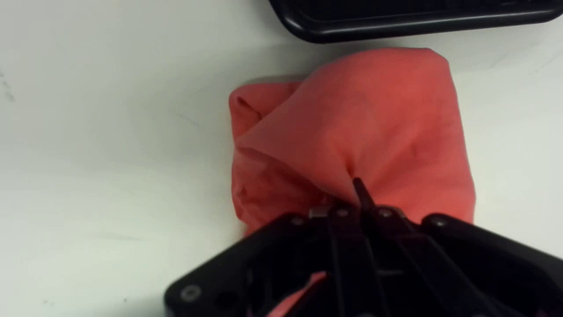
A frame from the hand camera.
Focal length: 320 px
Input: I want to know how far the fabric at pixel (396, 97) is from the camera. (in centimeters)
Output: I'd estimate 19.4 centimeters.
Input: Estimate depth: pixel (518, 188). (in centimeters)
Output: 29.5 centimeters or so.
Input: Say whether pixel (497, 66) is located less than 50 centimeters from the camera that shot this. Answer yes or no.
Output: yes
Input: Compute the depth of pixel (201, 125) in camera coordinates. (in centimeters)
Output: It's 25.0 centimeters away.
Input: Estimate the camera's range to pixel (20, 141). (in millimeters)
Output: Approximately 235 millimeters.
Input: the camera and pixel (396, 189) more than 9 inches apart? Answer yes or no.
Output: no
